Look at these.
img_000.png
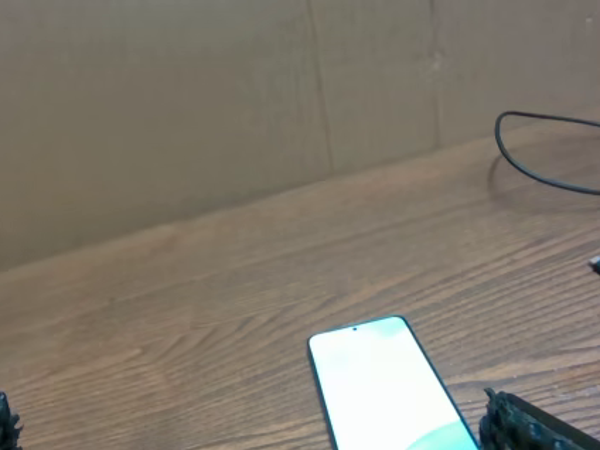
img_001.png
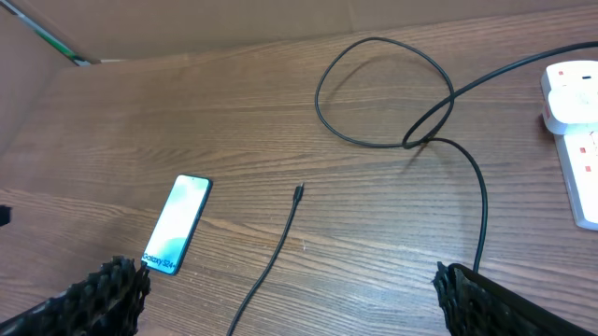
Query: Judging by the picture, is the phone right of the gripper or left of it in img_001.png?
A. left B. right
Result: A
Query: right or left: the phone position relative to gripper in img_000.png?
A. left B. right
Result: B
